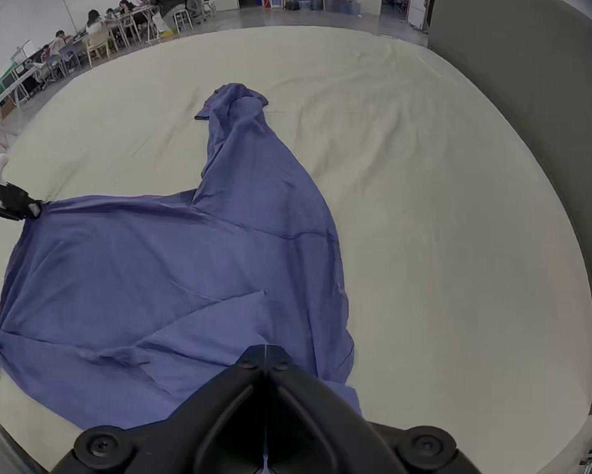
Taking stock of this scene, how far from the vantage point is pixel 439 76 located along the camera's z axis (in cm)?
56.4

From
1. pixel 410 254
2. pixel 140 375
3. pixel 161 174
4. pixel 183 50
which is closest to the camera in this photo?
pixel 140 375

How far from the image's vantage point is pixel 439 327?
211 millimetres

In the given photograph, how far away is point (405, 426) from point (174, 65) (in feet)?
3.104

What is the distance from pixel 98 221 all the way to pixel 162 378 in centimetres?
22.8

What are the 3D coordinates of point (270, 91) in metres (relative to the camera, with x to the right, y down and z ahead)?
(-0.043, -0.289, 0.413)

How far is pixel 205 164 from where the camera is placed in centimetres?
30.1

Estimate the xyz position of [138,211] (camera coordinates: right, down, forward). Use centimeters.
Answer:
(-20.2, -3.6, 25.7)

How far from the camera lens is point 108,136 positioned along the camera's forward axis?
1.172 feet

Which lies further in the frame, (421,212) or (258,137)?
(258,137)

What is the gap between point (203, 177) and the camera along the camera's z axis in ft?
0.928

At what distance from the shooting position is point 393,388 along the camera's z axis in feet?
0.597

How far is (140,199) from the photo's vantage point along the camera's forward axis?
26.3 cm

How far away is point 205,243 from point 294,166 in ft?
0.490

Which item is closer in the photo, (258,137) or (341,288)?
(341,288)

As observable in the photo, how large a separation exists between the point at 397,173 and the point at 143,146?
0.409 meters

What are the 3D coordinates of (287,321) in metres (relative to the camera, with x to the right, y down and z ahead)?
(-0.006, 0.078, 0.209)

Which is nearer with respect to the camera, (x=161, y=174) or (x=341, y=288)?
(x=341, y=288)

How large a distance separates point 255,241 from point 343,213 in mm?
107

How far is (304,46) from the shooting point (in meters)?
0.599

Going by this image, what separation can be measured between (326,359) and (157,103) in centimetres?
56.7

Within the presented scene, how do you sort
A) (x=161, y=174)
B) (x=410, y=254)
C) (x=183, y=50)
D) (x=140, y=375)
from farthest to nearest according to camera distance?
1. (x=183, y=50)
2. (x=161, y=174)
3. (x=410, y=254)
4. (x=140, y=375)

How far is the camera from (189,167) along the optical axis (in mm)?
302
